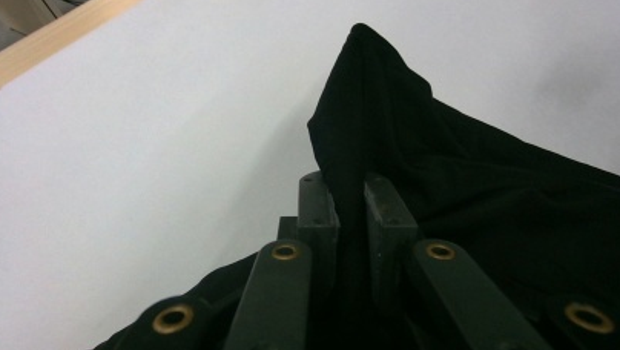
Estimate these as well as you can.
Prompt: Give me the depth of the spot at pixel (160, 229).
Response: 6.7 inches

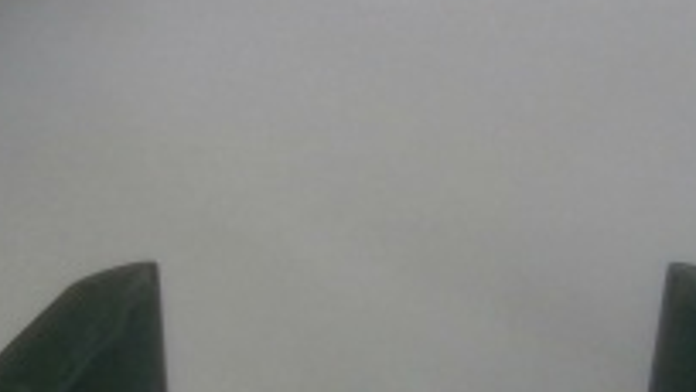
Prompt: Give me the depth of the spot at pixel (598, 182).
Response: 7.9 inches

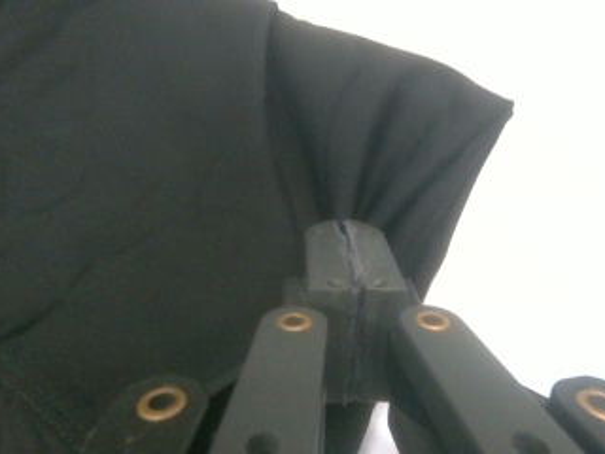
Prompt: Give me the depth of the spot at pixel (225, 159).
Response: 4.7 inches

